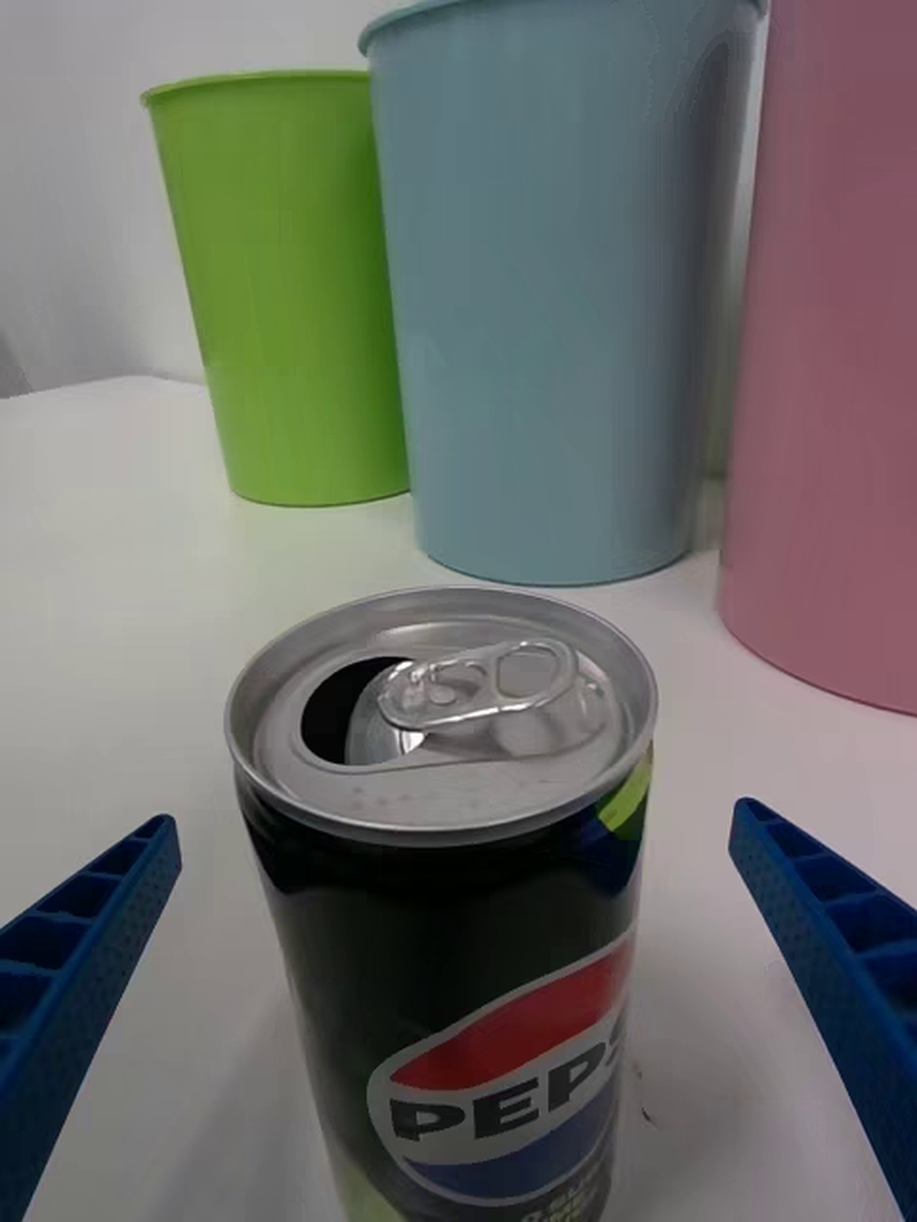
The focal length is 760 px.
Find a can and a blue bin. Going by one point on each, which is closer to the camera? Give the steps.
Can: at (447, 846), depth ≈ 7.2 cm
Blue bin: at (558, 226), depth ≈ 27.8 cm
Comparison: 7.2 < 27.8
Closer to the camera: can
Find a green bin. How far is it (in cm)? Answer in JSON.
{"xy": [276, 210], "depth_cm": 38.4}
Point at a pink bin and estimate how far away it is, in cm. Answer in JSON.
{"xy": [820, 554], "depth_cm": 24.6}
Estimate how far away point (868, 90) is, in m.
0.19
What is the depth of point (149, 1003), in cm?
17.1
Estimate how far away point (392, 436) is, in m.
0.46
